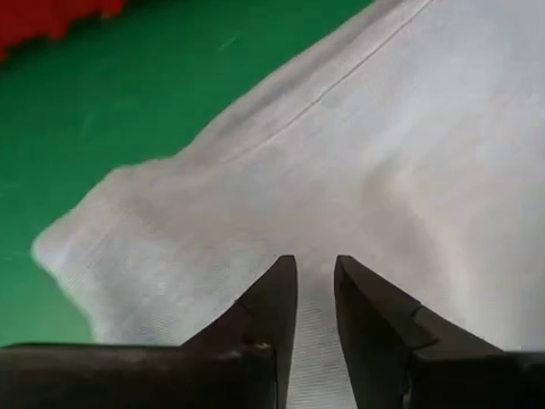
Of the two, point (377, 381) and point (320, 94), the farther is point (320, 94).
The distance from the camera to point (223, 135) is 19.7 centimetres.
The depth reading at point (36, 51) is 20.4 centimetres.
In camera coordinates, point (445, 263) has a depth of 19.2 centimetres.
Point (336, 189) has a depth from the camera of 19.4 centimetres.
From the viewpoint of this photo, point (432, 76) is 22.0 centimetres away.
